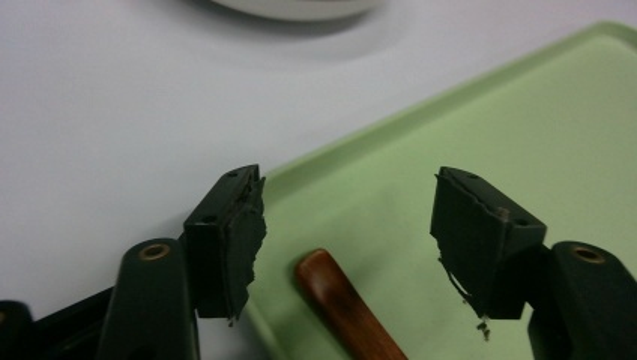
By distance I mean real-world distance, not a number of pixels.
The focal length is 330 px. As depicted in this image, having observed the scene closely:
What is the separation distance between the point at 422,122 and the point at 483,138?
0.121 feet

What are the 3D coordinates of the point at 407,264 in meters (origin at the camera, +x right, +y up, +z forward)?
(0.035, -0.034, 0.129)

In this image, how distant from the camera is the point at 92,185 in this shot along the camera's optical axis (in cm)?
12.6

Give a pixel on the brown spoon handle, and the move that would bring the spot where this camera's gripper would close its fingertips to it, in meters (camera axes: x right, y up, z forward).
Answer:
(346,308), offset (0.000, -0.036, -0.003)

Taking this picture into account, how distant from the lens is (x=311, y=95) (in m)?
0.176

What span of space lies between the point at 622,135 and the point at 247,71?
23.8 cm

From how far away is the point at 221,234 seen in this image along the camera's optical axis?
0.069 metres

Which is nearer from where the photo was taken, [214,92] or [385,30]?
[214,92]

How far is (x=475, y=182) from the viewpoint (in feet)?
0.287

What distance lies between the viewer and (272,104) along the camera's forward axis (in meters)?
0.167

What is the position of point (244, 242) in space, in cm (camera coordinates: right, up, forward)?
(-1.8, -1.5, 8.0)

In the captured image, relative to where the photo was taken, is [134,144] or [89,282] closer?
[89,282]

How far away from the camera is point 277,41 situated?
0.639ft

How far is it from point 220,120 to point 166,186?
0.136ft

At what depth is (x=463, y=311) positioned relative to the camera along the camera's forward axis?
12.4cm

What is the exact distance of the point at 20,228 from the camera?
11.3 cm

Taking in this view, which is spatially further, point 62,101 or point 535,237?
point 62,101

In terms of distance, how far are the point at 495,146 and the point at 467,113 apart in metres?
0.025
